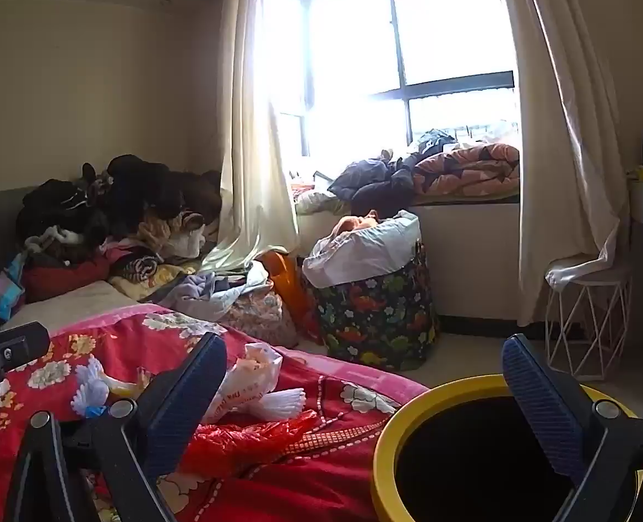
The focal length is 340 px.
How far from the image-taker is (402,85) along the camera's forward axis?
83.47 inches

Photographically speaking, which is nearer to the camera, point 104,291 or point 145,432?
point 145,432

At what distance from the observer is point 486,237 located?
135.7 centimetres

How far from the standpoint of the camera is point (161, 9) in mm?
2199

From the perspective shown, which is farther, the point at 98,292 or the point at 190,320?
the point at 98,292

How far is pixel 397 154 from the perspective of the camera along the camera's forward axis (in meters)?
1.754

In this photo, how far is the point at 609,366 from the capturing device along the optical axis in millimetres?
902

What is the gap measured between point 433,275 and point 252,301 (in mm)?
864

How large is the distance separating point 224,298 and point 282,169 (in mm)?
837

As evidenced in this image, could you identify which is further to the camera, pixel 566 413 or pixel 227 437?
pixel 227 437

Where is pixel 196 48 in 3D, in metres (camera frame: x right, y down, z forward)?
(-1.198, -1.864, 2.454)

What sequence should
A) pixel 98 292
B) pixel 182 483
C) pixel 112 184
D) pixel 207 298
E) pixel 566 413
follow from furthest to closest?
pixel 112 184
pixel 207 298
pixel 98 292
pixel 182 483
pixel 566 413

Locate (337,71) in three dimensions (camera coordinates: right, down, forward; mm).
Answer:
(94, -1540, 2454)

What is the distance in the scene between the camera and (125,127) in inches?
87.00

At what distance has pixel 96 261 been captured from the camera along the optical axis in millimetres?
1518

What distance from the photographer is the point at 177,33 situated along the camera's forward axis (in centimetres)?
241.0

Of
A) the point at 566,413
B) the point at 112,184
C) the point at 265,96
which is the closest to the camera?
the point at 566,413

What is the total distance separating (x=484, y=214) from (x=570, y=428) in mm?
1459

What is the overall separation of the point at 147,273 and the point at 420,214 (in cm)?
144.7

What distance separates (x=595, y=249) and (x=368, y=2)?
246.0cm

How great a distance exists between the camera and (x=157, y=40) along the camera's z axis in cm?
227.7

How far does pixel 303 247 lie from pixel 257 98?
946mm

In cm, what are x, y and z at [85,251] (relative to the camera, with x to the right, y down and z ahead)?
(-126.9, -3.0, 148.1)
